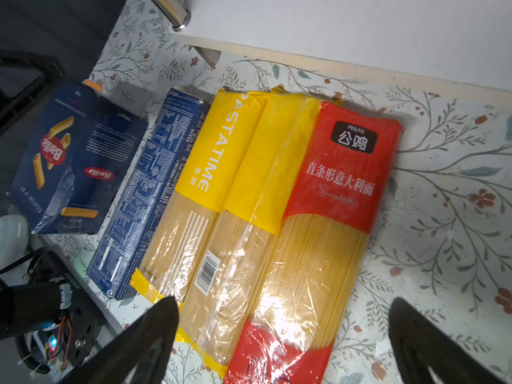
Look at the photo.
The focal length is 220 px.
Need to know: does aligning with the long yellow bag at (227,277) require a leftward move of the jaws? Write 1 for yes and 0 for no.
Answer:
1
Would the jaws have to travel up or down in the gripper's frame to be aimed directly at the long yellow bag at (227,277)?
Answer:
It's down.
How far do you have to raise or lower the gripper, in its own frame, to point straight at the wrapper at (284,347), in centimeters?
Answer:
Looks like 11.3cm down.
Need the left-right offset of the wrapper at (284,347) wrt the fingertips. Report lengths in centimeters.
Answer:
Should be 0.1cm to the left.
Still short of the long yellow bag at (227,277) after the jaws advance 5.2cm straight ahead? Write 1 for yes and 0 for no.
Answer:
1
